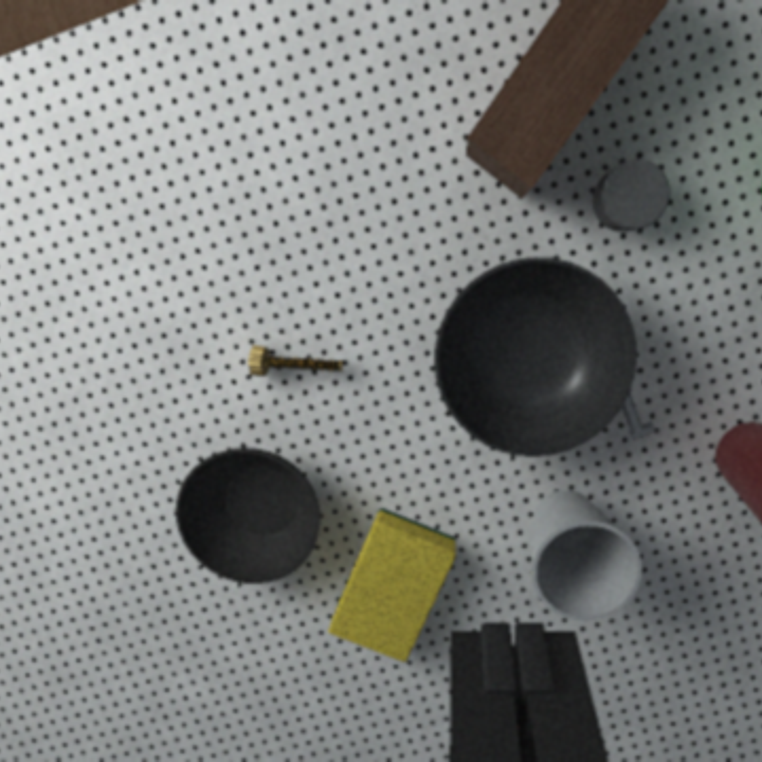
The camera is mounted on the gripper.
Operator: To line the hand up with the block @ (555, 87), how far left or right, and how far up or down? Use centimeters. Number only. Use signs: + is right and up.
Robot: (4.9, 13.8)
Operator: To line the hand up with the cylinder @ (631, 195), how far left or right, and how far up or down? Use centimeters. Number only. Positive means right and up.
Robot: (10.8, 7.4)
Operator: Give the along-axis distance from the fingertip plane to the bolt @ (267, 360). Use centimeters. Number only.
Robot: 31.2
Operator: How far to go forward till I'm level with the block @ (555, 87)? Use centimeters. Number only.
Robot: 29.8
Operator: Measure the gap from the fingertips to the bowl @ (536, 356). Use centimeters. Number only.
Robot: 33.1
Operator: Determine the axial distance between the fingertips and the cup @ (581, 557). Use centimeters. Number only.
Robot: 28.0
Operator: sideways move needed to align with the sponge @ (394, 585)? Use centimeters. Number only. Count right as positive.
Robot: -5.9
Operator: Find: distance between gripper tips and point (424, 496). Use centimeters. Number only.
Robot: 35.0
